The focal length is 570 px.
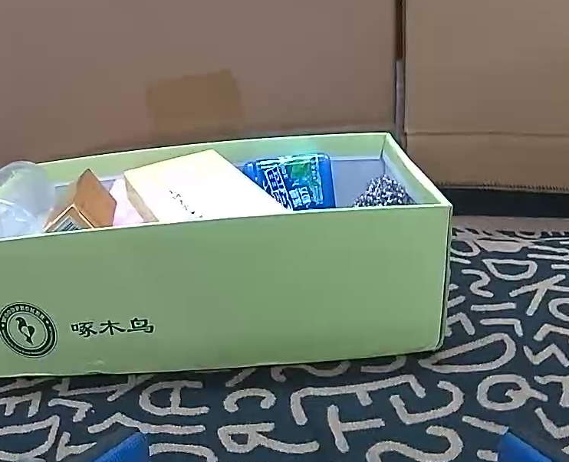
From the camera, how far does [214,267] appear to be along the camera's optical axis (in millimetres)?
259

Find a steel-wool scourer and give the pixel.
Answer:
(384, 193)

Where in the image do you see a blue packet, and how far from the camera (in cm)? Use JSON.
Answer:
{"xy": [296, 181], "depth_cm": 36.3}

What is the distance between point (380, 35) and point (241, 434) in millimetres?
275

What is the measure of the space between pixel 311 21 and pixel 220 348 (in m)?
0.227

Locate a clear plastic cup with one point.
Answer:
(12, 201)

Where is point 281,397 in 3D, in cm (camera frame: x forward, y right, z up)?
(27.0, -0.2, -8.1)

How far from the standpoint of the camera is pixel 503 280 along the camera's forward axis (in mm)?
361

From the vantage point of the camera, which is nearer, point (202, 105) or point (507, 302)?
point (507, 302)

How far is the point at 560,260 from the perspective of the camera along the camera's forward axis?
15.08 inches

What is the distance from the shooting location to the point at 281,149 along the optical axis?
0.376 metres

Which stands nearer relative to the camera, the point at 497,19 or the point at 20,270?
the point at 20,270

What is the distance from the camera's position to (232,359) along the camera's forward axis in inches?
11.25

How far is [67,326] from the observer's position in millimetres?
270

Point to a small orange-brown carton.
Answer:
(85, 208)

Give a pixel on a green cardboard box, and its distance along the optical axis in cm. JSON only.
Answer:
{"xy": [208, 304], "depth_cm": 26.8}

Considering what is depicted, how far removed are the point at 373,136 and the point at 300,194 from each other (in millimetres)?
63

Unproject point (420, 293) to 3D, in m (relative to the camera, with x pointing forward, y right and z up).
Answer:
(0.272, 0.066, -0.030)

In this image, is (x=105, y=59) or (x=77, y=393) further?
(x=105, y=59)

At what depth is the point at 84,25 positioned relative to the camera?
360 millimetres

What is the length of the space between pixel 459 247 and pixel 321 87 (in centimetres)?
15.2

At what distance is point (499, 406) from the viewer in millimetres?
252

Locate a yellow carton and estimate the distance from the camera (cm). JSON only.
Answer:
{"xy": [200, 189], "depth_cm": 35.9}
